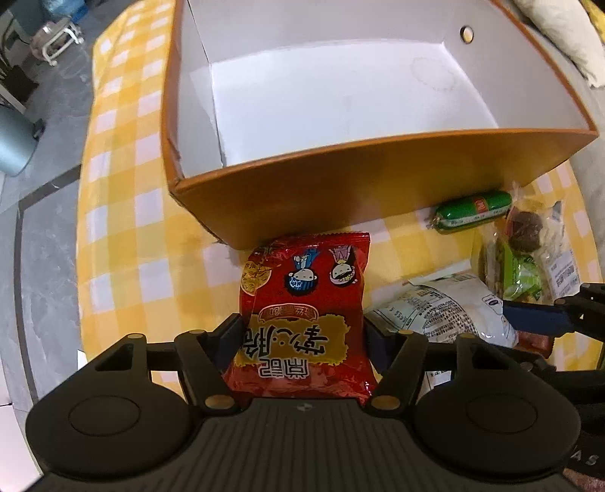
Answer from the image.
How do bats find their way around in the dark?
Many bats make high-pitched sounds and listen for the echoes.
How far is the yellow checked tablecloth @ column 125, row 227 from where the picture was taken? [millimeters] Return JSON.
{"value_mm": 205}
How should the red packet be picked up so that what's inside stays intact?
Grip it gently, without squeezing hard
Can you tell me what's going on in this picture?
A black gripper is positioned at a red snack packet on a yellow and white checked tablecloth, with an open, empty box and several other packaged items nearby.
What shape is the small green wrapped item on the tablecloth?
A short cylinder
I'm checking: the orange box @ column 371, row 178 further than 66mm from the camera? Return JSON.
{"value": true}
